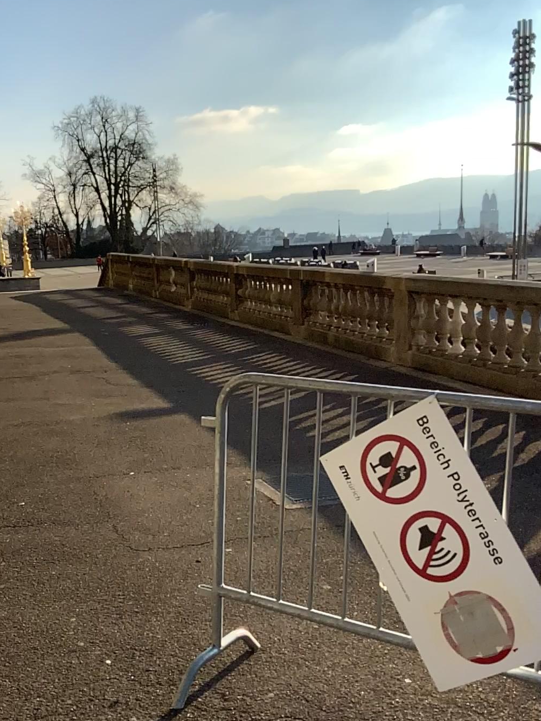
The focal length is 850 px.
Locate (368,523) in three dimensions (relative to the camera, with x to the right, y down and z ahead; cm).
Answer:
(31, 52, 266)

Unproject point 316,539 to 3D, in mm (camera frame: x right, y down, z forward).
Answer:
(232, 925, 4329)

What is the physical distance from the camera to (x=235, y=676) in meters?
3.05

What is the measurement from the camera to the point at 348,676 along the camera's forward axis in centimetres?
308

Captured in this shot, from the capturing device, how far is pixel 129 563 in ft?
13.5

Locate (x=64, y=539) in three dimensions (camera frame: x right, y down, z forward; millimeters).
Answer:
(-1082, 953, 4400)

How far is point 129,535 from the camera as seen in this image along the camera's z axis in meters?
4.47

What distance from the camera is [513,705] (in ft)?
9.41

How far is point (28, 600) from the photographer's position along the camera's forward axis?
366cm

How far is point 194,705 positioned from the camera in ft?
9.34

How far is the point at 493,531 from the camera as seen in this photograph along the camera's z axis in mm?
2488

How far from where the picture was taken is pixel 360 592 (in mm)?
3827
